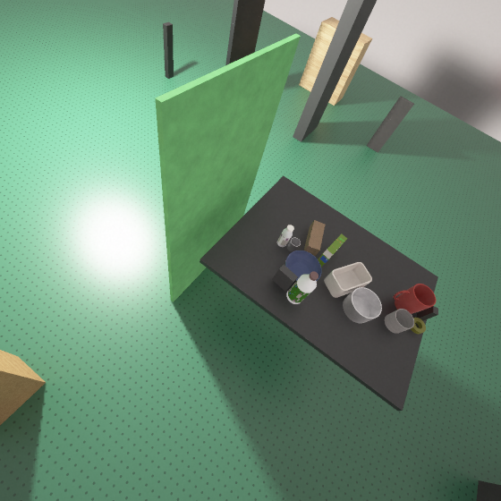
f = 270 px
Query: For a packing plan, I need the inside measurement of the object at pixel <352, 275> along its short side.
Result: 8.6 cm.
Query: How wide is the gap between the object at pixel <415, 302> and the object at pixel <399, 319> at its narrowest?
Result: 2.5 cm.
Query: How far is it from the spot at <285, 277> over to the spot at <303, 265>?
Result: 17.5 cm.
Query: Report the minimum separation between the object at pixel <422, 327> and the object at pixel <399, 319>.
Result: 3.3 cm.
